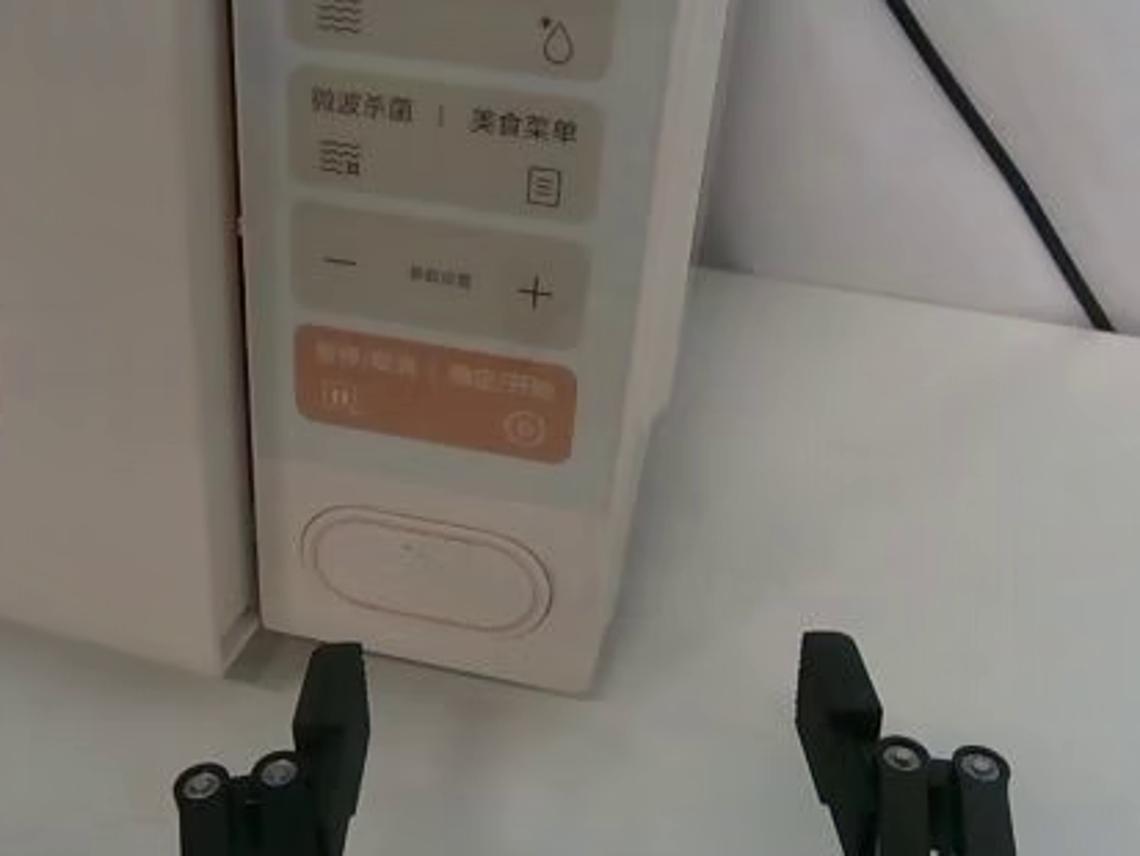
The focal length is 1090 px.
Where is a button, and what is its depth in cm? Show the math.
Pixel: (396, 564)
Edge pixels: (305, 546), (549, 595)
Apparent span = √((549 - 305)² + (595 - 546)²) = 249 px
Real span ≈ 5.5 cm
Depth = focal length × real span / apparent span = 1090 × 5.5 / 249 = 24.1 cm
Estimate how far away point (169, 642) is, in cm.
25.6
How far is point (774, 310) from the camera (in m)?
0.468
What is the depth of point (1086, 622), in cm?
30.1
